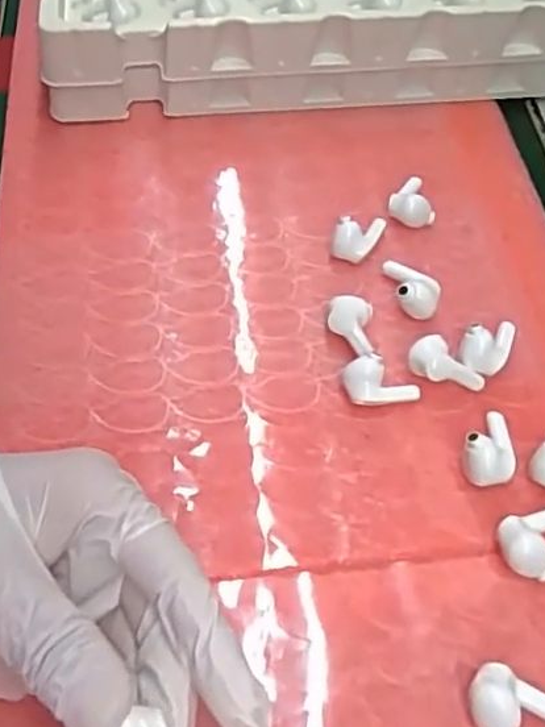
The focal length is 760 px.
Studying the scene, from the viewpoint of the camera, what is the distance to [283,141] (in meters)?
0.385

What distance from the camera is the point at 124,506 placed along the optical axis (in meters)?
0.243

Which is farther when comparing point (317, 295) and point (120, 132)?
point (120, 132)

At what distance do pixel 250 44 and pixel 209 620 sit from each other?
252 mm

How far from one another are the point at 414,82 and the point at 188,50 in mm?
122

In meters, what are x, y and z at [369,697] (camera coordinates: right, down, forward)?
(0.031, 0.106, 0.276)

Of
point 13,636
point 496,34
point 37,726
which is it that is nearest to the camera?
point 13,636

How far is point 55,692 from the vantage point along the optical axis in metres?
0.225

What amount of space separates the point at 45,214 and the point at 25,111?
7.4 centimetres

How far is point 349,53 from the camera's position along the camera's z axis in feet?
1.174

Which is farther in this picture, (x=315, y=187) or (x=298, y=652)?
(x=315, y=187)

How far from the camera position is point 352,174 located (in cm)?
37.1

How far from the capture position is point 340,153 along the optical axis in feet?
1.250

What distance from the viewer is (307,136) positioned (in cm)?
38.6

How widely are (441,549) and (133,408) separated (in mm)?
128

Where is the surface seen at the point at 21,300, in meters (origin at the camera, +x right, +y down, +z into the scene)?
(-0.111, -0.028, 0.330)

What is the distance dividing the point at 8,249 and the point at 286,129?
0.512 feet

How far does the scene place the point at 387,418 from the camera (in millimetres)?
317

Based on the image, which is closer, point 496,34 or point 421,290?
point 421,290

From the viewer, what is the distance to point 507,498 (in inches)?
12.10

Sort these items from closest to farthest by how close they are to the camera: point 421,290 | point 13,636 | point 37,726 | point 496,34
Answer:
point 13,636, point 37,726, point 421,290, point 496,34

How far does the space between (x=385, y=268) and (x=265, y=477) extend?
110mm

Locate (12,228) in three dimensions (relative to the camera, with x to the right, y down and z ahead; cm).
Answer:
(-12.3, -6.4, 34.6)
